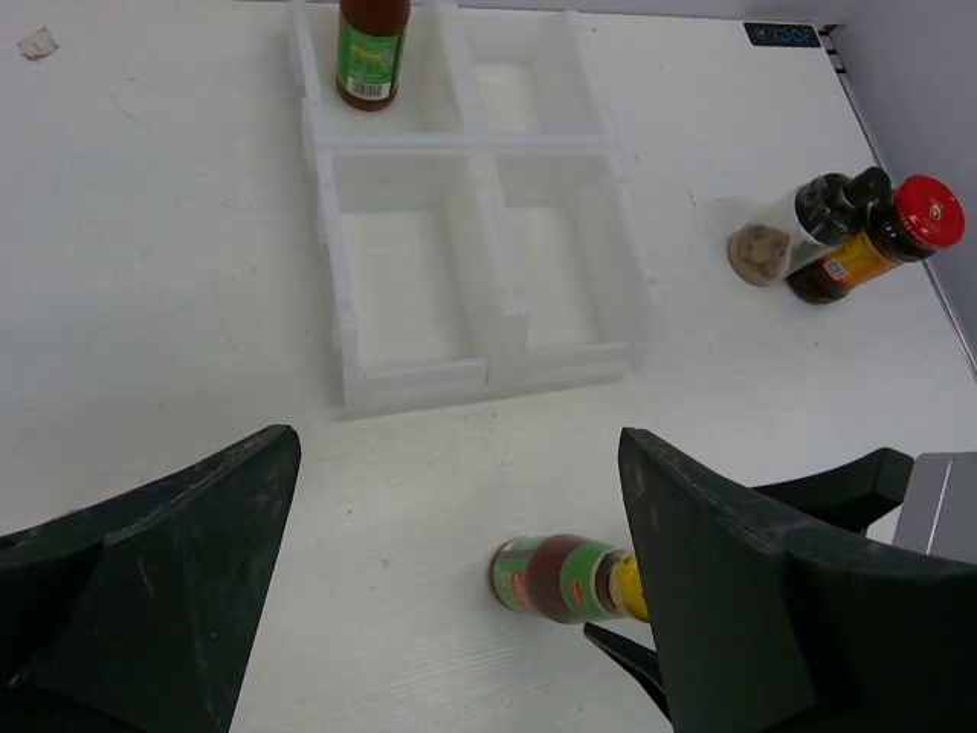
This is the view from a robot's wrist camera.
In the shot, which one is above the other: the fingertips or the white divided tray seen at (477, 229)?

The white divided tray seen at (477, 229)

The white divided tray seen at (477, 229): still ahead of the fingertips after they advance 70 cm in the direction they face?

No

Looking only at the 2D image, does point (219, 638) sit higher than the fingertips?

No

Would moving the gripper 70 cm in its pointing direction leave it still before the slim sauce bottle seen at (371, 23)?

No

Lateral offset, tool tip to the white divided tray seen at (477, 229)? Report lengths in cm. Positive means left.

-0.3

